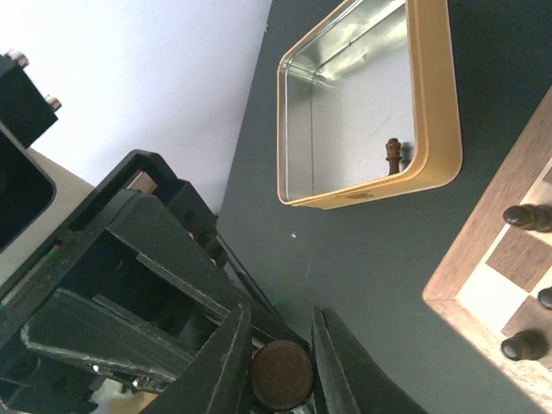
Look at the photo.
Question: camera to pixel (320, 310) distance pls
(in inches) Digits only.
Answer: 3.5

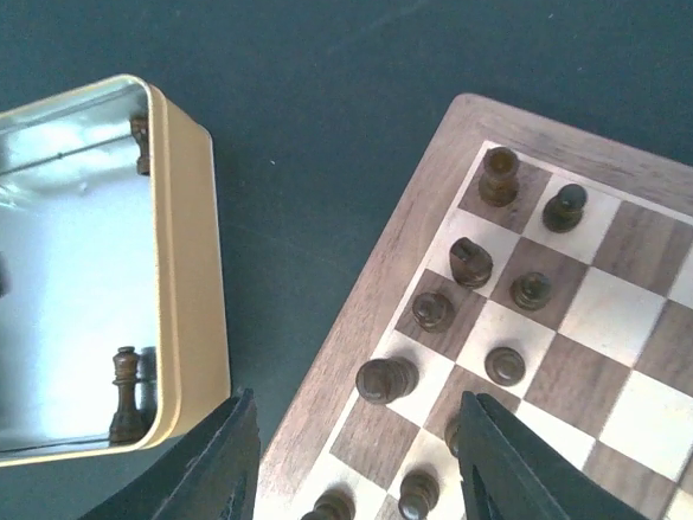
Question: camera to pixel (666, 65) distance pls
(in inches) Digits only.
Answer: 8.6

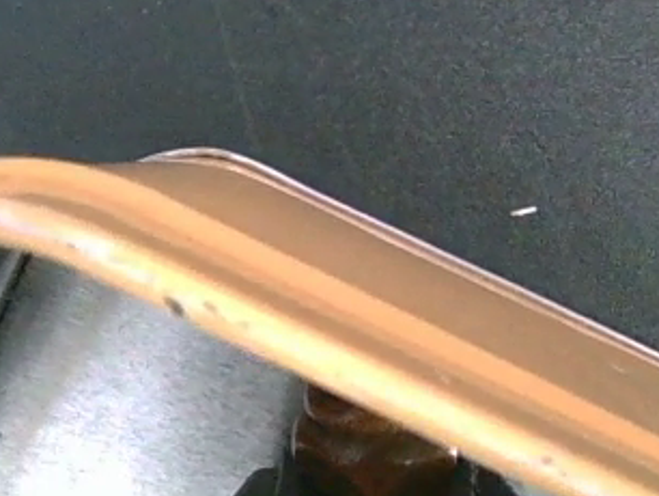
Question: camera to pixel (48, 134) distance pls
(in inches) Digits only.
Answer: 3.9

